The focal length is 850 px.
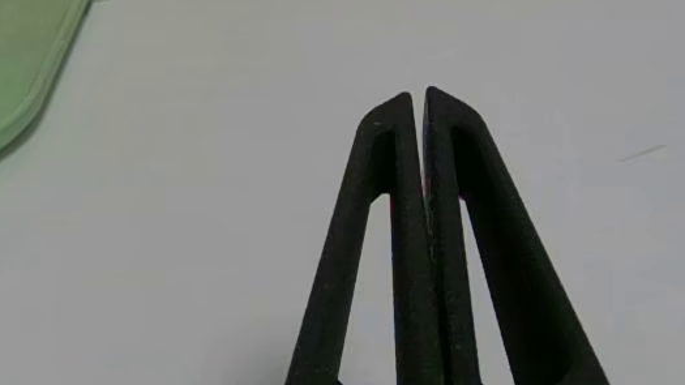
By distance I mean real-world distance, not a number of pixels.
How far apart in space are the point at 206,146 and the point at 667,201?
0.14m

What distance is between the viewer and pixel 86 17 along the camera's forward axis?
32.6 centimetres

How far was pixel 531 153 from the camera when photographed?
0.878 ft

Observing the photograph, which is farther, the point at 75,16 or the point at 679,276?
the point at 75,16

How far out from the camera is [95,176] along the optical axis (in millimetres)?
261

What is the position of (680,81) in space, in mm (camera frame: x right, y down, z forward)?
(117, -39, 293)

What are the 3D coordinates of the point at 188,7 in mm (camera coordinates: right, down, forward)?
(-60, -73, 331)

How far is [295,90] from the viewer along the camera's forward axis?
11.46 inches

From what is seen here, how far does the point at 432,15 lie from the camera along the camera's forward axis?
1.067 feet

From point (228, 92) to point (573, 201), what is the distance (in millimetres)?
120

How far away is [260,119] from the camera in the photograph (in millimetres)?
280

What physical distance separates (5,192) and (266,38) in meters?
0.11

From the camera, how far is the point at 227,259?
0.24 metres

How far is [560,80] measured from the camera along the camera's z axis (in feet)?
0.97

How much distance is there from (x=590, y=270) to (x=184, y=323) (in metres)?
0.11

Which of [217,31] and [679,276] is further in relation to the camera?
[217,31]

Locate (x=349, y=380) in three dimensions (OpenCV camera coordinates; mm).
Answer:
(2, 46, 209)

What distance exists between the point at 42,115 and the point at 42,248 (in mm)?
63

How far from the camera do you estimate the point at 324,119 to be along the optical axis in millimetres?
280

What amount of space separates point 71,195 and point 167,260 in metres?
0.04
